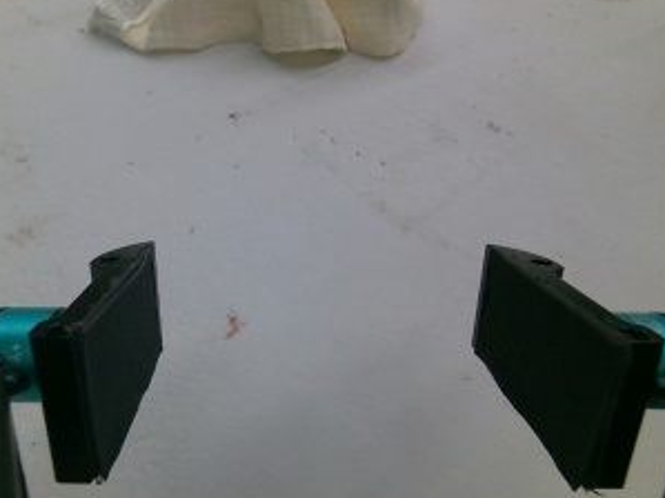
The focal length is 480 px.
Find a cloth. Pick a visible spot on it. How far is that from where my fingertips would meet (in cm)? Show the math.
Where the fingertips would meet: at (312, 283), depth ≈ 11.4 cm
Cloth: at (361, 18), depth ≈ 30.6 cm
Forward = object depth − fingertip depth = 30.6 − 11.4 = 19.2 cm
Right of the fingertips ≈ 4.7 cm
Down from the fingertips ≈ -15.6 cm
Straight-line distance = √(forward² + right² + down²) = √(19.2² + 4.7² + (-15.6)²) = 25.2 cm
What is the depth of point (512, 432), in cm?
16.1
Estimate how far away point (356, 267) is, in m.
0.205
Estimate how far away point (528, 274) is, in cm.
8.6
